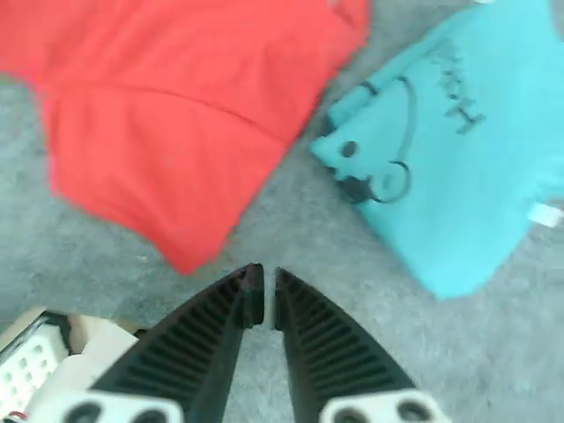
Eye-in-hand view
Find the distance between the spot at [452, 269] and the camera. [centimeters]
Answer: In camera coordinates, the spot at [452, 269] has a depth of 26.0 centimeters.
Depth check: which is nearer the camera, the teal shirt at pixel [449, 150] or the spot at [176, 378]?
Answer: The teal shirt at pixel [449, 150] and the spot at [176, 378] differ in depth, and the closer of them is the spot at [176, 378].
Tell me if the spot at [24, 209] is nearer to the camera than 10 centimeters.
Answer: no
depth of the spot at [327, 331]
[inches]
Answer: The distance from the camera to the spot at [327, 331] is 3.9 inches.
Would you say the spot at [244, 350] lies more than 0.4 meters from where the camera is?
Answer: no
